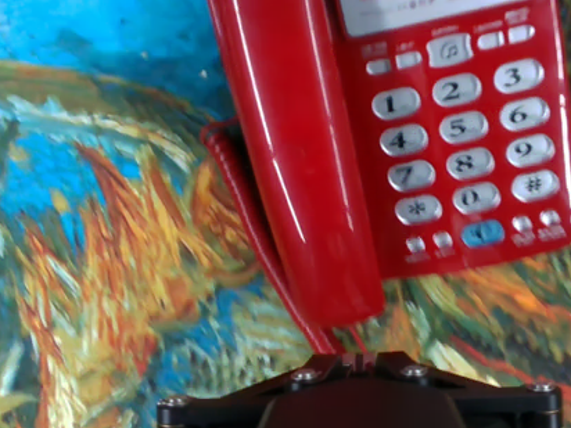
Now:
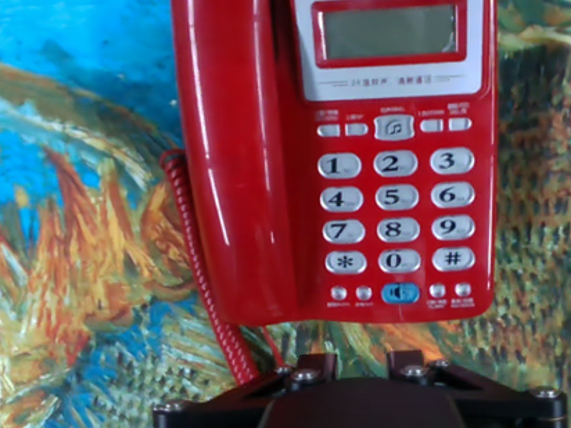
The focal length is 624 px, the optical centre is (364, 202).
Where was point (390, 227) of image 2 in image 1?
[460, 162]
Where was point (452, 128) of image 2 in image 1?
[513, 39]
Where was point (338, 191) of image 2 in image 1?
[399, 132]
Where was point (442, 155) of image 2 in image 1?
[507, 72]
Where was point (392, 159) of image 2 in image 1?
[452, 86]
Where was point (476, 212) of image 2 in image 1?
[551, 129]
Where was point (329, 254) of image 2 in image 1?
[398, 203]
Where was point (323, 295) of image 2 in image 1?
[399, 250]
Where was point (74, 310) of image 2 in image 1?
[136, 314]
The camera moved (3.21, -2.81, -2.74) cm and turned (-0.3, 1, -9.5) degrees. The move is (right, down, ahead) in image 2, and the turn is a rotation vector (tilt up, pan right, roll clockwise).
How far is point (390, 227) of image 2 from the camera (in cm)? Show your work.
Same point in image 1: (460, 162)
Lens distortion: small
Without the rotation = (460, 162) rotated by (0.3, -1, 9.5) degrees = (454, 174)
Shift in x = 454 - 390 = 64 px
Pixels from centre = 454 - 364 = 90 px
Depth = (focal length · move right - pixels from centre · move ahead) / shift = (624 · 3.21 - 90 · (-2.74)) / 64 = (2003.04 - (-246.6)) / 64 = 2249.64 / 64 = 35.2 cm
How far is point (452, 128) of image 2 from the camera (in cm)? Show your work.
Same point in image 1: (513, 39)
Lens distortion: small
Without the rotation = (513, 39) rotated by (0.3, -1, 9.5) degrees = (527, 62)
Shift in x = 527 - 452 = 75 px
Pixels from centre = 527 - 364 = 163 px
Depth = (focal length · move right - pixels from centre · move ahead) / shift = (624 · 3.21 - 163 · (-2.74)) / 75 = (2003.04 - (-446.62)) / 75 = 2449.66 / 75 = 32.7 cm
